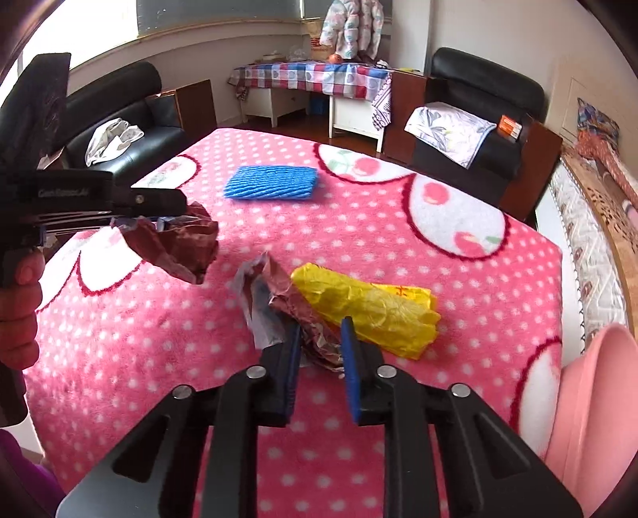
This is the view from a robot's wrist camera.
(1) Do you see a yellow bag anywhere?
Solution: yes
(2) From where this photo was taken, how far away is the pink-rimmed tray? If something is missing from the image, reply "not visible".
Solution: not visible
